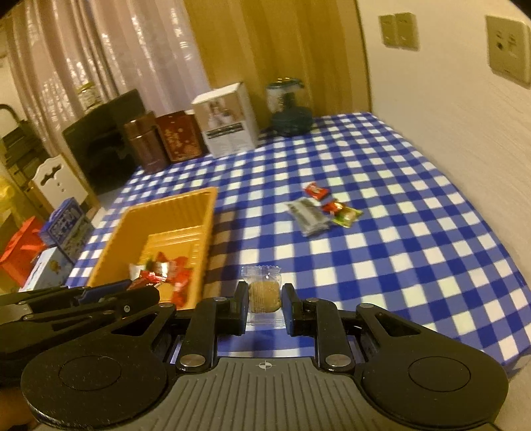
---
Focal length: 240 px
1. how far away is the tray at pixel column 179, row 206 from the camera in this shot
18.3 inches.
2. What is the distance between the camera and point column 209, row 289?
14.0 inches.
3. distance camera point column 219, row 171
25.2 inches.
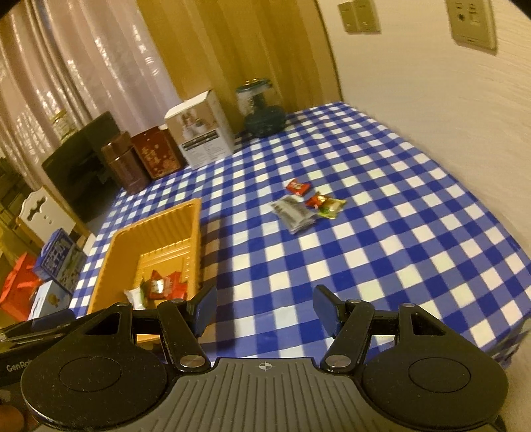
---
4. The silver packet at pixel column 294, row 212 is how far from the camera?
15.5 inches.
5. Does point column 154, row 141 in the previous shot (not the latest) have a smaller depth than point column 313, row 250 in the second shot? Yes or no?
No.
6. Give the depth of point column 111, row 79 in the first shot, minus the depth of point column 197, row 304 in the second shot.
45.0 inches.
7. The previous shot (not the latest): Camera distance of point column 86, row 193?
54.3 inches.
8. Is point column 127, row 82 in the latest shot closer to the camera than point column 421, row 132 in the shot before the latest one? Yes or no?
No.
